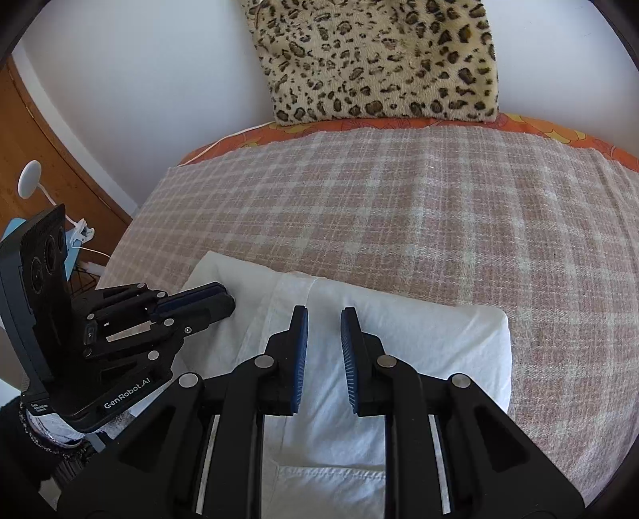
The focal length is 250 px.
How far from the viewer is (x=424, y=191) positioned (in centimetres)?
20.5

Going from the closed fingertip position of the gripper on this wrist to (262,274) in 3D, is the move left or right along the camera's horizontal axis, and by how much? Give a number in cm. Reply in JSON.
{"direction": "left", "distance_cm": 4.1}

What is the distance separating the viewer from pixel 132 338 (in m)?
0.107

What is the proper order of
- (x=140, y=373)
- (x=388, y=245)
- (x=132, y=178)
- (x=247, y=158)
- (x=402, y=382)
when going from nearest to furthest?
(x=402, y=382) < (x=140, y=373) < (x=388, y=245) < (x=247, y=158) < (x=132, y=178)

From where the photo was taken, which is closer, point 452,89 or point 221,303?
point 221,303

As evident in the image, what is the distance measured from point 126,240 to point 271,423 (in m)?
0.511

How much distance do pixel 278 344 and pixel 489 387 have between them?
0.100m

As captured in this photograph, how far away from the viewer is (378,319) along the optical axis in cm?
11.9

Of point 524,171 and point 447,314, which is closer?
point 447,314

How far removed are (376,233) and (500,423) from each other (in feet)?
0.564

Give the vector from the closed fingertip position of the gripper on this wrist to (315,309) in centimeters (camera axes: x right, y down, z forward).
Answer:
(-0.4, -0.5, 0.6)

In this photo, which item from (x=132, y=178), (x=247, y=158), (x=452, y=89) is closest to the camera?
(x=452, y=89)

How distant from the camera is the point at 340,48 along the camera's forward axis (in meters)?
0.263

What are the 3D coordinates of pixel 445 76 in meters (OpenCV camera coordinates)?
(0.156, -0.222, 0.222)

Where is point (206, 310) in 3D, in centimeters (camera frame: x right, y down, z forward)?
(-7.4, 3.8, 14.7)

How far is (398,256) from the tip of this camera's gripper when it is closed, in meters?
0.086

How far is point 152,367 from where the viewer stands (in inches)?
3.85

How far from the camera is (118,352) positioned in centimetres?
9.4

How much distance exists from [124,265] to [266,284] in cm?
38.3

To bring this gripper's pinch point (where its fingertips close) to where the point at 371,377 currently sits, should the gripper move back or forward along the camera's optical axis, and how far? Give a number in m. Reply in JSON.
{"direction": "back", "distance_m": 0.058}

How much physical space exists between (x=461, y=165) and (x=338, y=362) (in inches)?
8.48

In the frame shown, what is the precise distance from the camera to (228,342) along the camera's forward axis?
15.3 centimetres

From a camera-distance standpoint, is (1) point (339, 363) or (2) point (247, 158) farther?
(2) point (247, 158)

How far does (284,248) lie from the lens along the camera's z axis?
0.228 m

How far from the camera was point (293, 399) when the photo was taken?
0.065 m

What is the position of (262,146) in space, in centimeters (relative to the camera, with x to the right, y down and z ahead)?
(-9.4, -17.2, 36.9)

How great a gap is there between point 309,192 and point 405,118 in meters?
0.177
